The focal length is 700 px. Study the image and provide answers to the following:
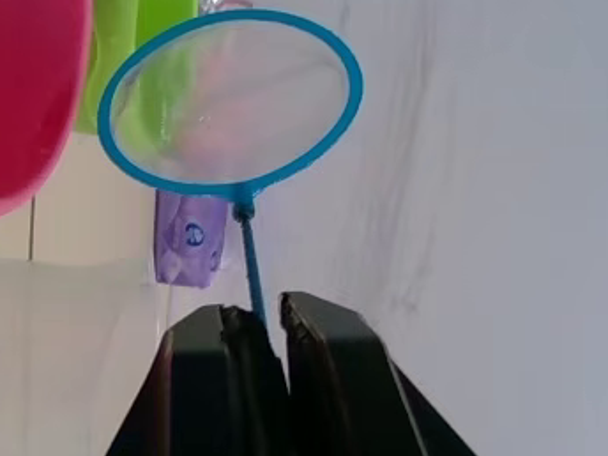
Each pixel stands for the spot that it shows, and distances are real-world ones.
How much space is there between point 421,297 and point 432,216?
8.5cm

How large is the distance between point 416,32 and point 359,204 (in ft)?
0.591

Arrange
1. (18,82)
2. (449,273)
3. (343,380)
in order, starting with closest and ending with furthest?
(343,380), (18,82), (449,273)

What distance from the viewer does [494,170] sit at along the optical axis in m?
0.725

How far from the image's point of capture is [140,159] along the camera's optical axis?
0.188m

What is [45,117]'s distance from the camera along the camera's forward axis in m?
0.194

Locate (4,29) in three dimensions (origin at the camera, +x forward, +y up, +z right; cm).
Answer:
(19.2, 5.7, -8.5)

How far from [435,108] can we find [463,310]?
207 millimetres

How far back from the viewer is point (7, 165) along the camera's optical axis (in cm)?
18.9

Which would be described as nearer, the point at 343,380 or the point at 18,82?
the point at 343,380

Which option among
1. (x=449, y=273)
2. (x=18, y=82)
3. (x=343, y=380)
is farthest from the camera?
(x=449, y=273)

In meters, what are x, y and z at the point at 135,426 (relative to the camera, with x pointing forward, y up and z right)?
(0.066, -0.020, -0.017)

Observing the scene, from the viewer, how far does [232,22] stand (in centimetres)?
20.4

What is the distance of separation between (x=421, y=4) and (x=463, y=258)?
25.9 centimetres

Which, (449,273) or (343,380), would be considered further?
(449,273)

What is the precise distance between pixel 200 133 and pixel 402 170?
561mm

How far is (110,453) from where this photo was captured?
2.53 inches

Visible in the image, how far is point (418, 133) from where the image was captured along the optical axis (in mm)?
737

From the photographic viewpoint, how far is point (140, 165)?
7.40 inches

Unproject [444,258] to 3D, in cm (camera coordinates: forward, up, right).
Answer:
(73.8, -3.3, 14.3)

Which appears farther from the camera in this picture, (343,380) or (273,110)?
(273,110)

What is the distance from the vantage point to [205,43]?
0.199 m
